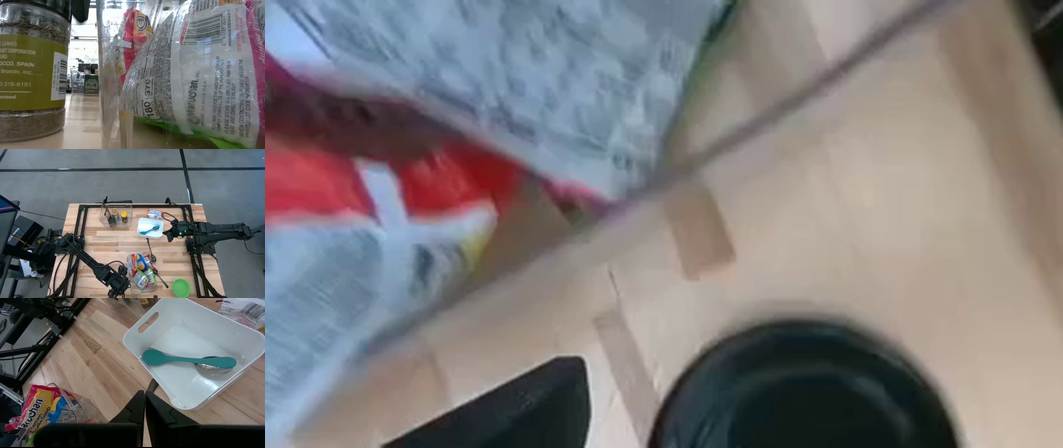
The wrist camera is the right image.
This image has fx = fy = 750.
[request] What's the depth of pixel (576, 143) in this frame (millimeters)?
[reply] ~168 millimeters
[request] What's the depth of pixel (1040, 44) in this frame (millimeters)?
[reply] ~197 millimeters
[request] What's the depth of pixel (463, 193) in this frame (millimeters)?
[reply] ~159 millimeters
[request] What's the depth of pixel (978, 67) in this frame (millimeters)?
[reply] ~200 millimeters
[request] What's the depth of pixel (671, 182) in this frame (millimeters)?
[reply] ~211 millimeters
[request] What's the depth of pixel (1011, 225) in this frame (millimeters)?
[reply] ~195 millimeters
